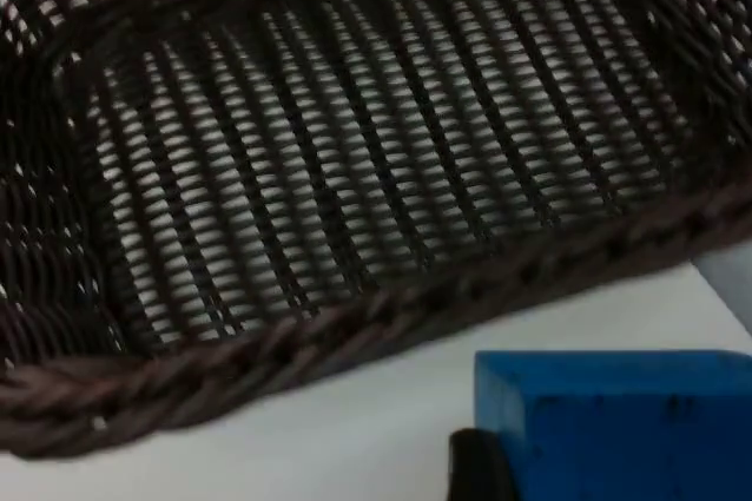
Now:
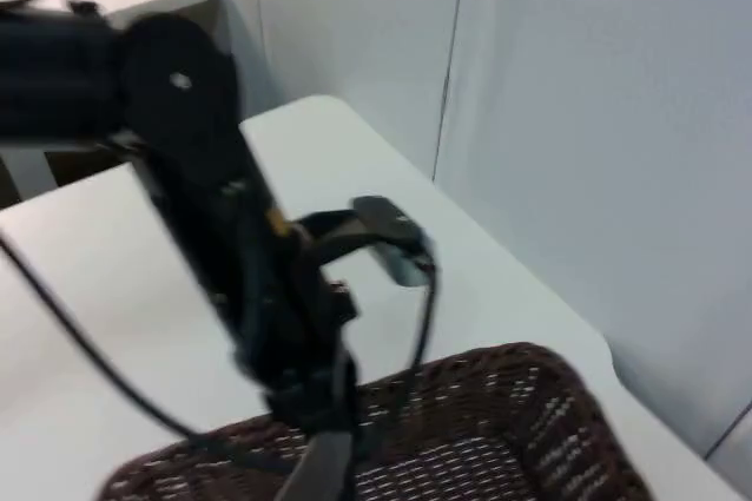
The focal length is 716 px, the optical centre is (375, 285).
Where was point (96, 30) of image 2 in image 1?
moved
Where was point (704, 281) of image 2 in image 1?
out of view
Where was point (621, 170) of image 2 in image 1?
out of view
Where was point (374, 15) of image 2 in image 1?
out of view
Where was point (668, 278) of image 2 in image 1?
out of view
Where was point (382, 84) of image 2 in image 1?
out of view
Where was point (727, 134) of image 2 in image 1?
out of view
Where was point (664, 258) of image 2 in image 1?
out of view
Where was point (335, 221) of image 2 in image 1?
moved
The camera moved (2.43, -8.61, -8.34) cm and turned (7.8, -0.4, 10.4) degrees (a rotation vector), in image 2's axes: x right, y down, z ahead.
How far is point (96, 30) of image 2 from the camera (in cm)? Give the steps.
Match in image 1: it moved, so can't triangulate
Depth ≈ 27.7 cm
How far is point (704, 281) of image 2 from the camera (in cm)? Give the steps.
Match in image 1: out of view, so can't triangulate
Depth ≈ 55.9 cm
